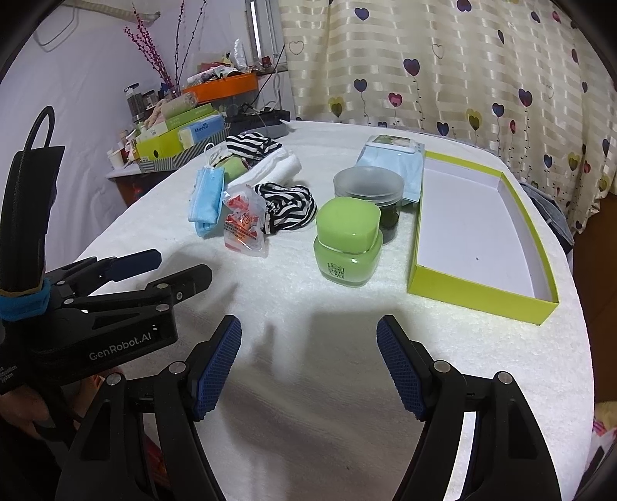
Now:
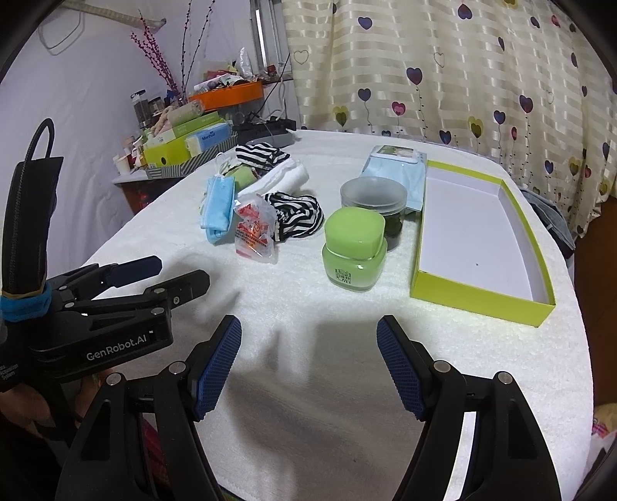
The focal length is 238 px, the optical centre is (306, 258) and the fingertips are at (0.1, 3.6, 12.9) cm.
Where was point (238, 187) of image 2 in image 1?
[228, 179]
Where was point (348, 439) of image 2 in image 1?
[341, 447]
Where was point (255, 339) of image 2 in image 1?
[243, 337]
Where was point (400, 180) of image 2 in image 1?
[397, 170]
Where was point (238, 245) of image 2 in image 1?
[227, 238]
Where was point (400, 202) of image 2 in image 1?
[396, 193]
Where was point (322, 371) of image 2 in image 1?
[314, 372]
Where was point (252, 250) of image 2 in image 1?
[241, 243]
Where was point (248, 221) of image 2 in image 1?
[237, 213]
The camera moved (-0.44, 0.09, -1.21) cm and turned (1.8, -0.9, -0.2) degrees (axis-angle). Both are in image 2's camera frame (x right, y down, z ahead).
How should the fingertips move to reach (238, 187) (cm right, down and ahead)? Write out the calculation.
Match in image 1: (228, 179)
Lens distortion: small
With the camera's turn undone = (228, 179) rotated by (-1.8, 0.9, 0.2) degrees = (233, 187)
Disparity in x = 233 - 238 = -5 px, too small to triangulate
Estimated depth ≈ 29.8 cm
Right of the camera ≈ -9.1 cm
Down from the camera ≈ -9.4 cm
Offset = (right, down, depth) - fingertips = (-9.1, -9.4, 29.8) - (0.1, 3.6, 12.9) = (-9.2, -13.0, 16.9) cm
Is that point where the fingertips would close? no
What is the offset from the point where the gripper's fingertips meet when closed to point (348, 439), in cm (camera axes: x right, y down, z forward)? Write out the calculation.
Match in image 1: (341, 447)
Lens distortion: too large to triangulate
Estimated depth ≈ 11.8 cm
Right of the camera ≈ 2.7 cm
Down from the camera ≈ 11.6 cm
Offset = (right, down, depth) - fingertips = (2.7, 11.6, 11.8) - (0.1, 3.6, 12.9) = (2.6, 8.0, -1.1) cm
Is that point where the fingertips would close? no
